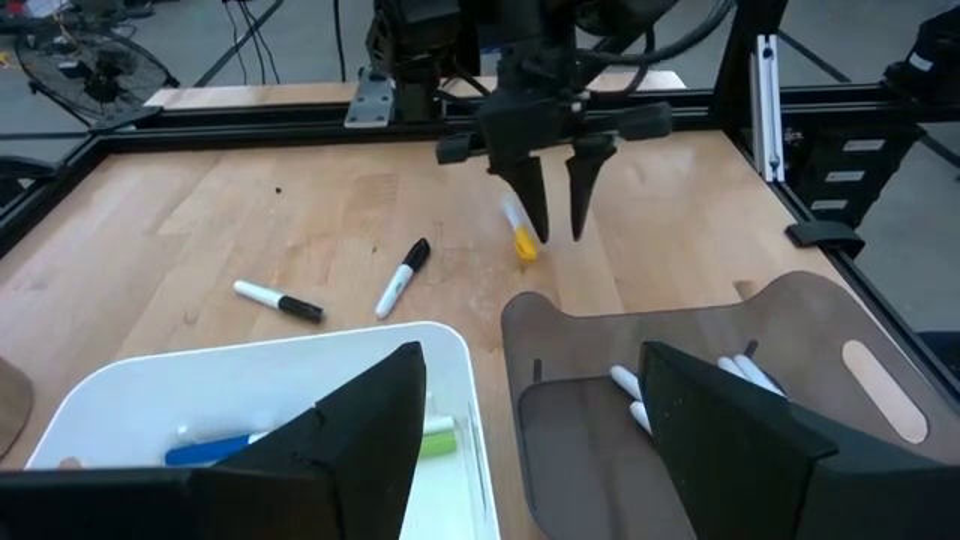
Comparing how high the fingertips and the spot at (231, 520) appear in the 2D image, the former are higher.
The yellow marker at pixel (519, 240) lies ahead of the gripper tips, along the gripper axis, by 0.312 m.
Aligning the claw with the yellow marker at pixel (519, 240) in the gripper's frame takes 0.020 m right and 0.061 m down.
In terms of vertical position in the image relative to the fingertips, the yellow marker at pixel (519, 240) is further up.
